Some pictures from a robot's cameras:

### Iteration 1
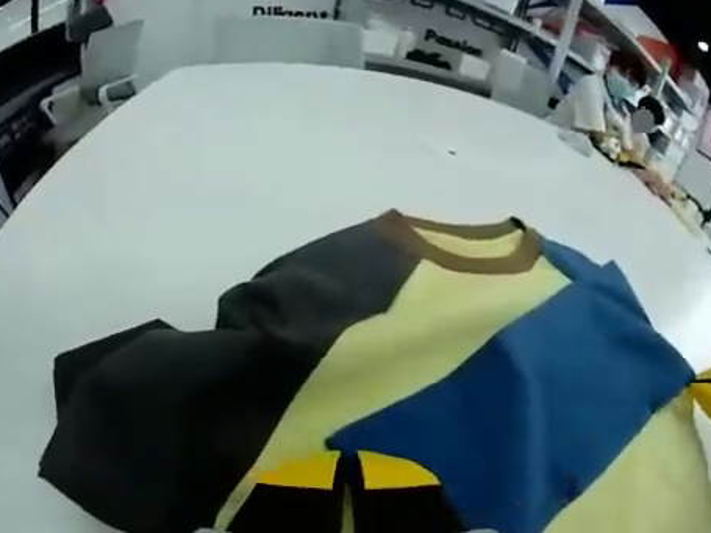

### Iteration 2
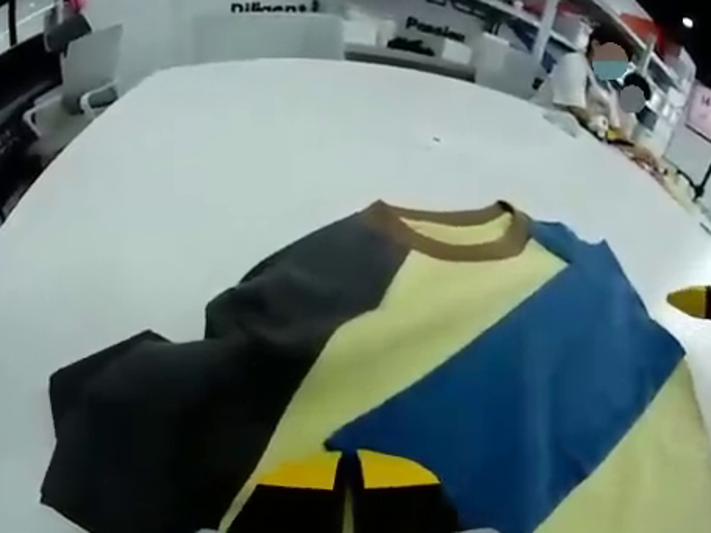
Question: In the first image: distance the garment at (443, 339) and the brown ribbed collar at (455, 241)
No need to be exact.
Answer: Around 96 mm


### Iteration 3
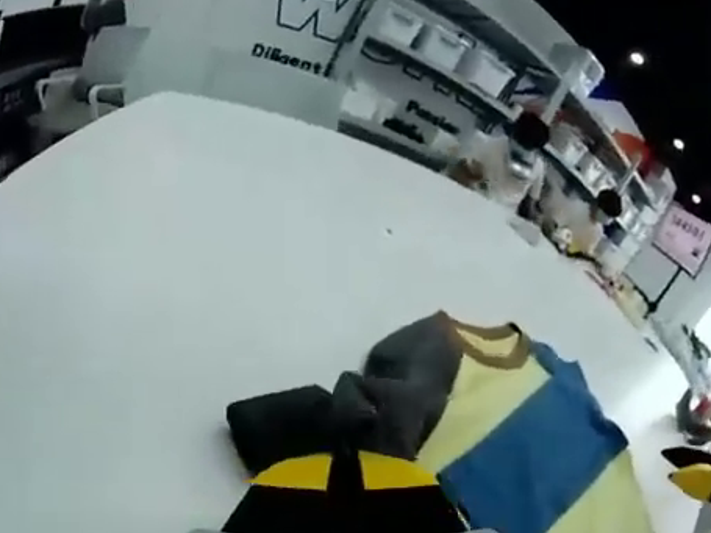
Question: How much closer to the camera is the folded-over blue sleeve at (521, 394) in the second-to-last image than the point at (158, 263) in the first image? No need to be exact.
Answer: 34 mm

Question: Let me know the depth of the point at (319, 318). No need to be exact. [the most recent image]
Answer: Around 243 mm


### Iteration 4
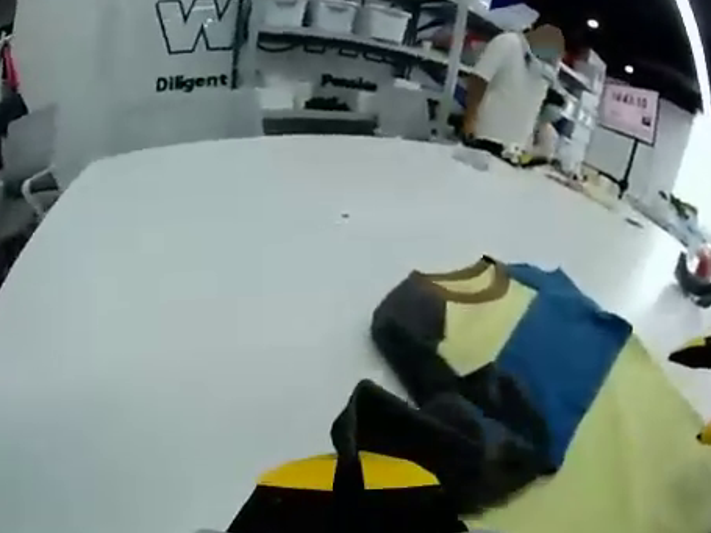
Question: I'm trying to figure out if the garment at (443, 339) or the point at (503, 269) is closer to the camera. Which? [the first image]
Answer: The garment at (443, 339)

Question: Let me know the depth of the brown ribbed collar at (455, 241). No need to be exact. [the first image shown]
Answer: Around 234 mm

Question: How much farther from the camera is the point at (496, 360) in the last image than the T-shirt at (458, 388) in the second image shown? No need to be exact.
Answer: 112 mm

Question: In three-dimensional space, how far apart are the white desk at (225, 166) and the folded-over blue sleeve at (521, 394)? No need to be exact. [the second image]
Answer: Around 278 mm

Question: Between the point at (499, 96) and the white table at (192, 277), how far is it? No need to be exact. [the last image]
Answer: Around 1574 mm

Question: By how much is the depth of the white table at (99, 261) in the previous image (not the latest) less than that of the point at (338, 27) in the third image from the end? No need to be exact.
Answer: 616 mm

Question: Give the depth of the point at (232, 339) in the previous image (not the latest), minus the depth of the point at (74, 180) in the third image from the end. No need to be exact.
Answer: -50 mm

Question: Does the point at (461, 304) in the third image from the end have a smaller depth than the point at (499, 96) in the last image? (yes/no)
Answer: Yes

